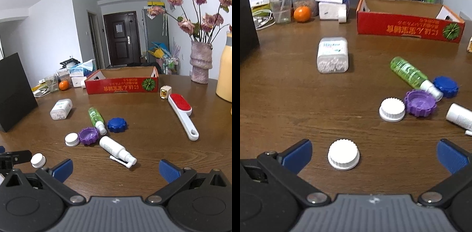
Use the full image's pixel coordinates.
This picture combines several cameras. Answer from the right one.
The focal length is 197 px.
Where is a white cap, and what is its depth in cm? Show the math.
Position in the image: (343, 154)
Edges: (327, 154), (359, 154)
Apparent size = 359 - 327 = 32 px
Real size ≈ 4.1 cm
Distance from the camera = focal length · real size / apparent size = 197 · 4.1 / 32 = 25.2 cm
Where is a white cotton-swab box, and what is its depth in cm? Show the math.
Position in the image: (333, 54)
Edges: (317, 55), (348, 54)
Apparent size = √((348 - 317)² + (55 - 54)²) = 31 px
Real size ≈ 6.4 cm
Distance from the camera = focal length · real size / apparent size = 197 · 6.4 / 31 = 40.7 cm
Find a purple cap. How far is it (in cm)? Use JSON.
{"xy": [420, 102], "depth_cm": 33.4}
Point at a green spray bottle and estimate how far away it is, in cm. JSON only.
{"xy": [409, 72], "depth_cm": 37.1}
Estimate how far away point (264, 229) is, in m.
0.039
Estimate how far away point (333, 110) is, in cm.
32.0
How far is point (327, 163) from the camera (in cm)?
24.2
